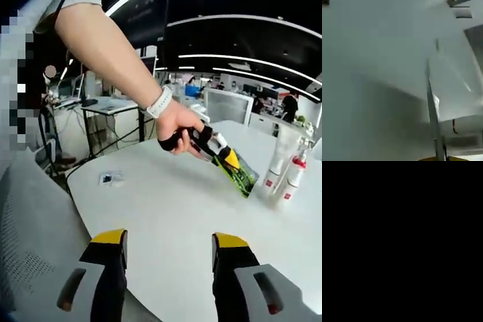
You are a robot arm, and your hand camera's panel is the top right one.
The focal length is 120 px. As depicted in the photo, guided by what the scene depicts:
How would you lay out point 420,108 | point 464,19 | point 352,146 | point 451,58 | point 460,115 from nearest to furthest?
point 352,146
point 420,108
point 460,115
point 451,58
point 464,19

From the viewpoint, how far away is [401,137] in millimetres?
140

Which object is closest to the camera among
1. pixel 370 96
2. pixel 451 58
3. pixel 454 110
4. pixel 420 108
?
pixel 370 96

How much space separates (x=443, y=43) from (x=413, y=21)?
0.155 m

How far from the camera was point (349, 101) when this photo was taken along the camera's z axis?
0.362 feet

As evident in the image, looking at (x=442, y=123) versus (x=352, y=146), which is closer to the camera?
(x=352, y=146)

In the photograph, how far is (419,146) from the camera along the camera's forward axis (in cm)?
15.4

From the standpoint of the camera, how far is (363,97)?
0.123 meters

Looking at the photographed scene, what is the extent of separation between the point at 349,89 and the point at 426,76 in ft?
0.492

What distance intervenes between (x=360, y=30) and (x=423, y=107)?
0.150 meters

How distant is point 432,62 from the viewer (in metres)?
0.262

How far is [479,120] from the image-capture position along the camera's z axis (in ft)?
0.467

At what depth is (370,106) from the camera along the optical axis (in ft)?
0.414

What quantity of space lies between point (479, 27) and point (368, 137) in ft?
11.807

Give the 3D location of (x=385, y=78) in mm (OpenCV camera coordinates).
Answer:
(-22, -3, 153)

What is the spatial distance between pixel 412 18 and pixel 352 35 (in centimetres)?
16.5

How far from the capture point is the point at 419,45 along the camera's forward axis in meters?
0.242

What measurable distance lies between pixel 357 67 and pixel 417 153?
134 mm

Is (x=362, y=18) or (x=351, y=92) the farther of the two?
(x=362, y=18)

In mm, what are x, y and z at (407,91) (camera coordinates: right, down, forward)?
(7, 16, 176)

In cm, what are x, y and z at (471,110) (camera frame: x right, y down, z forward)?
(26.5, 11.6, 41.0)

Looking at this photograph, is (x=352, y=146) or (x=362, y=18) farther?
(x=362, y=18)

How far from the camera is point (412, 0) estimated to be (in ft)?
0.913
